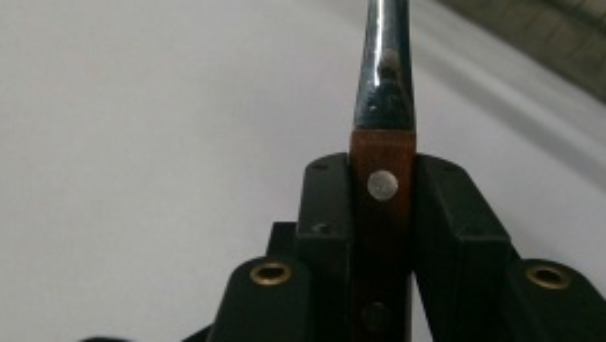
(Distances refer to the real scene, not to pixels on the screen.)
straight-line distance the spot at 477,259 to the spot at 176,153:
14.3 cm
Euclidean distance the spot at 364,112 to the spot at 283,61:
12.0 cm
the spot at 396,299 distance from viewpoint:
8.9 cm
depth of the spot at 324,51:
20.3 cm
